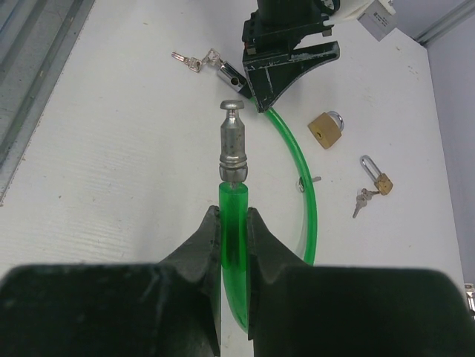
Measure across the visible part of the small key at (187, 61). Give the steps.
Physical size: about 4.1 cm
Endpoints: (171, 54), (201, 67)
Size in the image = sqrt((201 - 171)^2 + (67 - 54)^2) = 33 px
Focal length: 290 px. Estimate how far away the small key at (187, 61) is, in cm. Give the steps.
Depth = focal length * physical size / size in the image = 290 * 4.1 / 33 = 36.0 cm
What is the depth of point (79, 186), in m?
0.281
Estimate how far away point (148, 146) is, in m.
0.325
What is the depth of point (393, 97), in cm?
59.5
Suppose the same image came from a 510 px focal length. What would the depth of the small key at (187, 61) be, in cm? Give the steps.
Depth = focal length * physical size / size in the image = 510 * 4.1 / 33 = 63.4 cm
